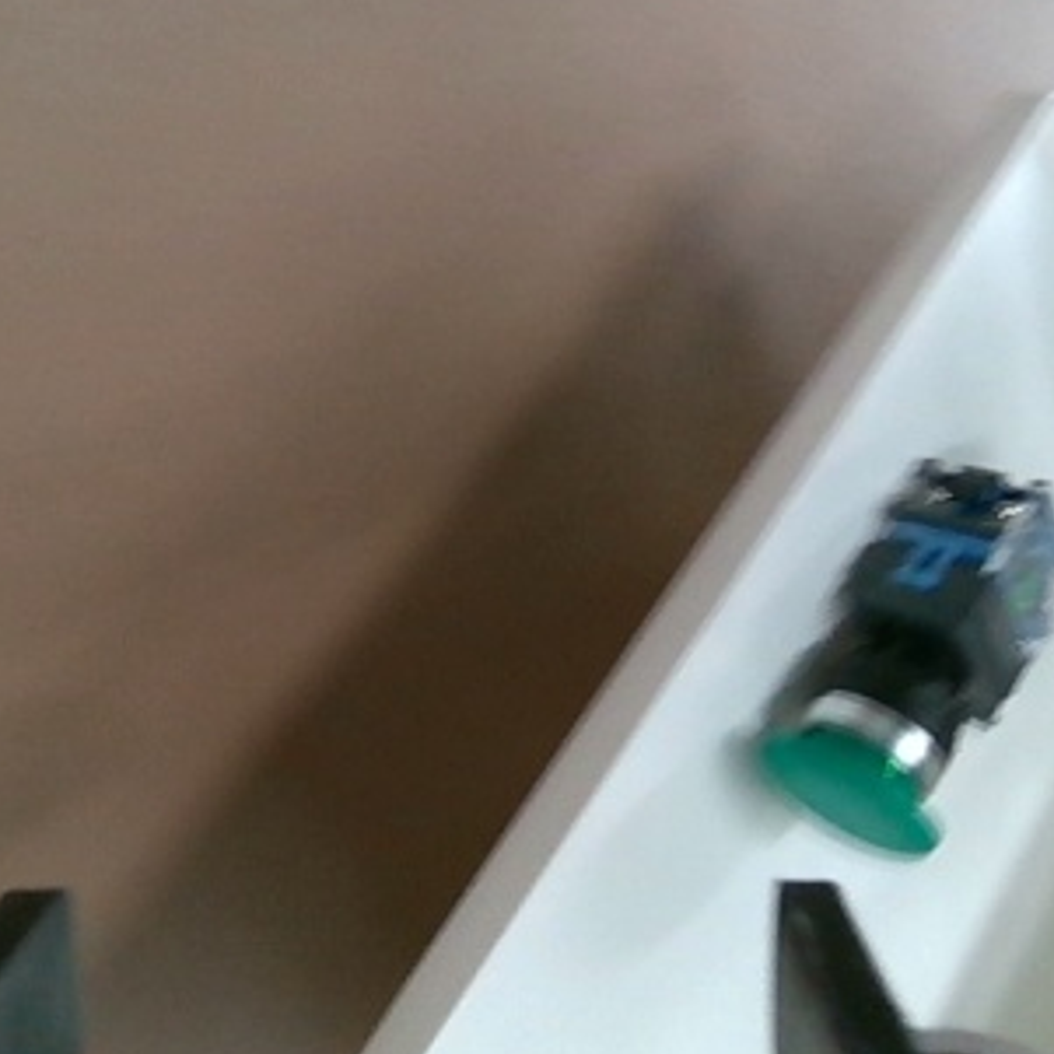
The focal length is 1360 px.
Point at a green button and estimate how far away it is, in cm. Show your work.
Pixel: (821, 768)
Opposite edges: (761, 740), (937, 828)
Apparent size = sqrt((937 - 761)^2 + (828 - 740)^2) = 197 px
Real size: about 3.8 cm
Distance = focal length * real size / apparent size = 1360 * 3.8 / 197 = 26.2 cm
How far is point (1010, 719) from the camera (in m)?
0.352
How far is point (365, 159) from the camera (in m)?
0.276
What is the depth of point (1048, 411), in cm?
32.6
